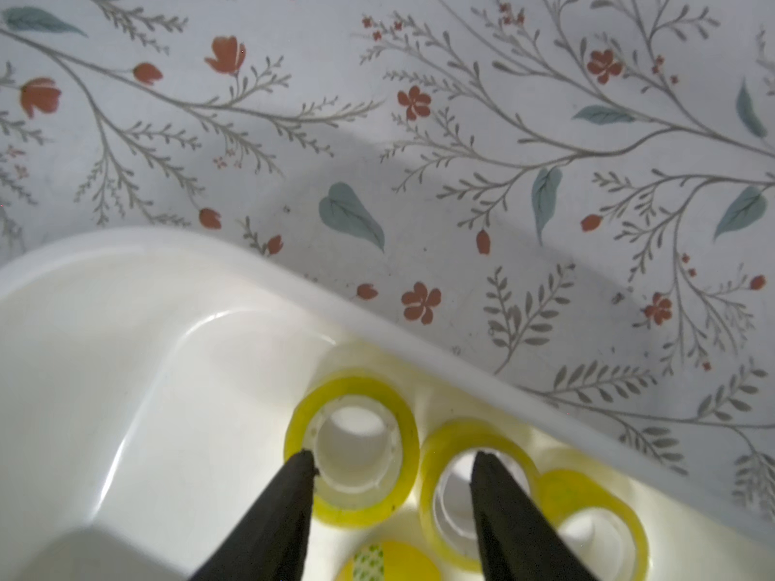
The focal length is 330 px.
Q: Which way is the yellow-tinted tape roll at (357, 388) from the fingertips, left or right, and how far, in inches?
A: 0.6 in to the left, more or less.
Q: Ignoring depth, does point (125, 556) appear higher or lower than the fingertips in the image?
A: Point (125, 556) is lower in the image.
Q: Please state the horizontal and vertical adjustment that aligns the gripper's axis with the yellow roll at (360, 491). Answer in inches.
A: Shift 0.6 in to the left and 1.0 in down.
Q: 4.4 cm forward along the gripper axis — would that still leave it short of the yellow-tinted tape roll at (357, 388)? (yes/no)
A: no
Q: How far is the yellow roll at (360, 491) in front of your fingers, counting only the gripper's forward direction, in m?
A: Estimated 0.011 m.
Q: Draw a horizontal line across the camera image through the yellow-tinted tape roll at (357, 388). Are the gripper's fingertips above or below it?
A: The gripper's fingertips appear below the yellow-tinted tape roll at (357, 388) in the camera image.
